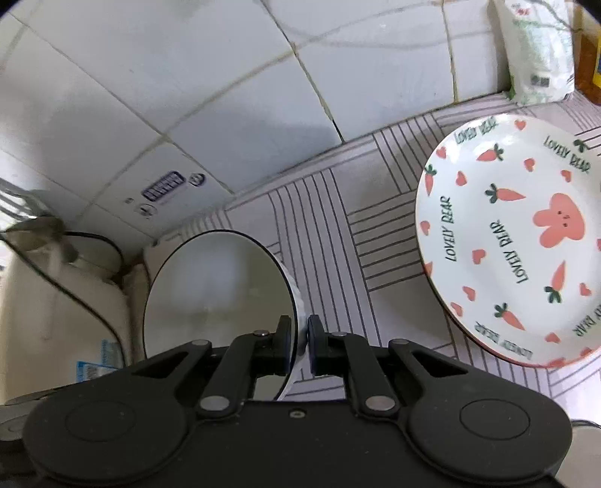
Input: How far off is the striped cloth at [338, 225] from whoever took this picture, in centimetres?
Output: 25.1 cm.
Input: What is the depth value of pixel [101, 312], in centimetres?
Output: 29.6 cm.
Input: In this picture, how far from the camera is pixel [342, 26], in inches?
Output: 6.7 in.
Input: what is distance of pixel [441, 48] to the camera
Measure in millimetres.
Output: 186 mm.
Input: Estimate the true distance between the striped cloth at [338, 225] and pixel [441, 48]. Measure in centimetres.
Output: 21.1 cm.
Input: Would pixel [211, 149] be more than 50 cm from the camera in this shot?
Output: No.
